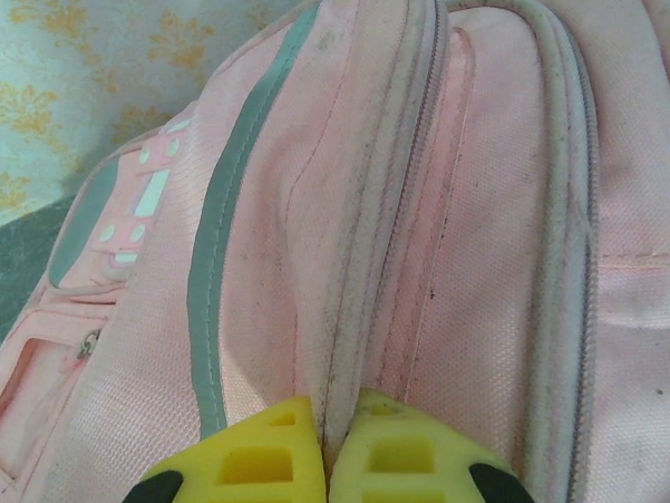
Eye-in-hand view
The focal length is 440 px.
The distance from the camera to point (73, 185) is 43 centimeters.
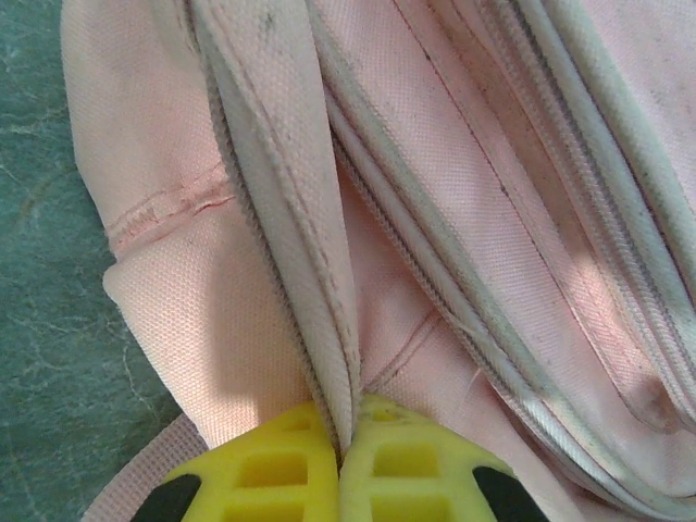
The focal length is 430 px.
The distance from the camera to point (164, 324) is 9 centimeters.
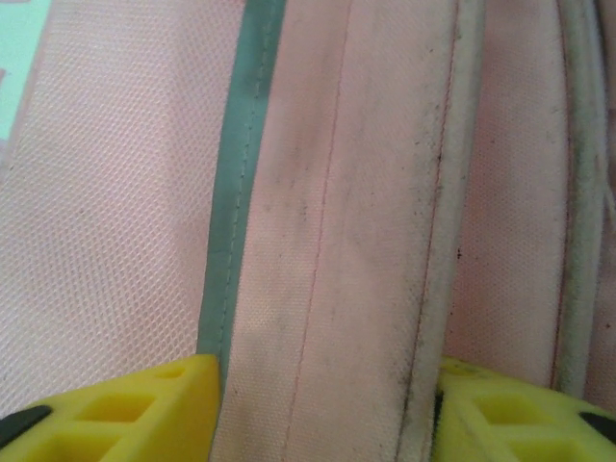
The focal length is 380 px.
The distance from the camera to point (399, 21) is 9 centimeters.
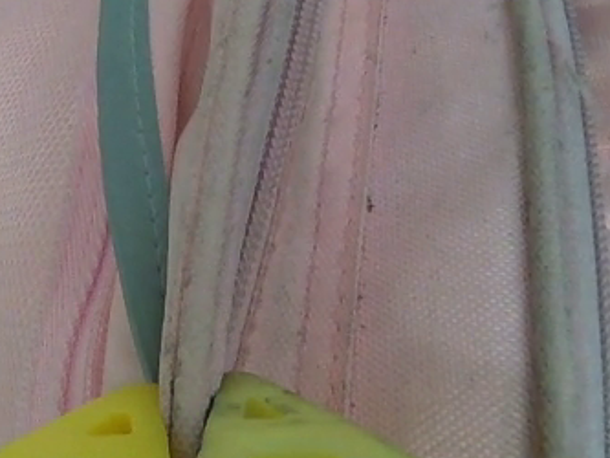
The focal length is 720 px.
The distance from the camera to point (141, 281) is 10 centimeters.
